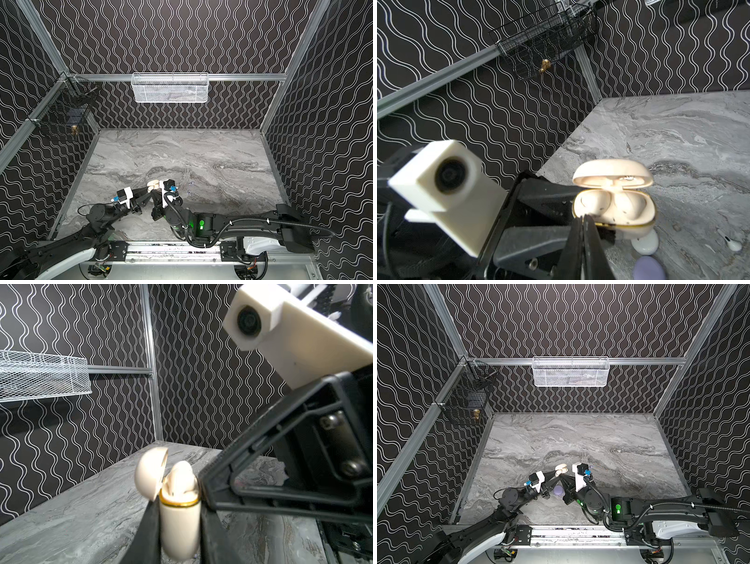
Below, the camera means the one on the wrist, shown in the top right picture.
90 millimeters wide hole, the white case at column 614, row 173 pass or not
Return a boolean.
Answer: True
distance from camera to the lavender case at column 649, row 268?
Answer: The lavender case at column 649, row 268 sits about 252 millimeters away.
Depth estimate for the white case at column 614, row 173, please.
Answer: The depth is 96 millimeters.
